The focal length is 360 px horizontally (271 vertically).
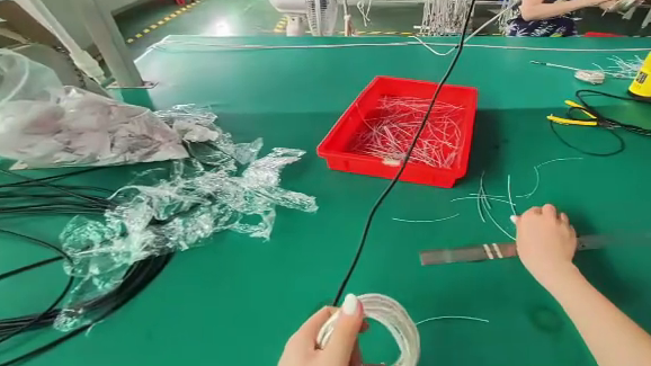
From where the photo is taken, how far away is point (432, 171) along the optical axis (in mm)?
605

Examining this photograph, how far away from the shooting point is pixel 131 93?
941mm

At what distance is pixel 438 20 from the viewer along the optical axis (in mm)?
2279

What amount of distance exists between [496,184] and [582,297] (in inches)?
10.22

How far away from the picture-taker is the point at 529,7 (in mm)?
1172

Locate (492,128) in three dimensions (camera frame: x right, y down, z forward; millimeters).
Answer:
(357, -146, 727)

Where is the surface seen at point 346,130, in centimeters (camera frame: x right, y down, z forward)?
(4.0, -13.0, 69.6)

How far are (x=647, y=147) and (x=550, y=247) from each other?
462mm

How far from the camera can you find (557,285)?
41.3 centimetres

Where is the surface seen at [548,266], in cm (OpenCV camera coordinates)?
(25.9, 12.9, 43.1)

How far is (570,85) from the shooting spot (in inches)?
33.53

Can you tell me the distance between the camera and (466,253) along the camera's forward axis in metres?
0.523

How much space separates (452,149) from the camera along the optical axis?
67.8cm

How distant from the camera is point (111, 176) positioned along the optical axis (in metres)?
0.701
